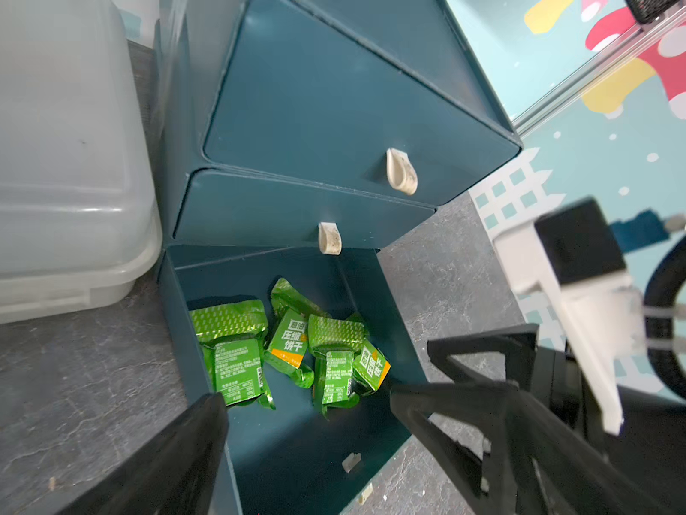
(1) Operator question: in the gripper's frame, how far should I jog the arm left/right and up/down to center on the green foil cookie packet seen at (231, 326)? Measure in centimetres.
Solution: 10.6 cm left; 7.2 cm down.
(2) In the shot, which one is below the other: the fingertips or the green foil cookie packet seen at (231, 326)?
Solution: The fingertips.
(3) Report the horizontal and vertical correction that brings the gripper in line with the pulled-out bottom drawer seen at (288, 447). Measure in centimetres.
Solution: 5.9 cm left; 15.7 cm down.
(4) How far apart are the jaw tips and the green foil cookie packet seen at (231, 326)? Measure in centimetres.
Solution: 17.8 cm.
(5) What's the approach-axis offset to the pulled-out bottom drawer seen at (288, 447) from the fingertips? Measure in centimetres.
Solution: 8.1 cm.
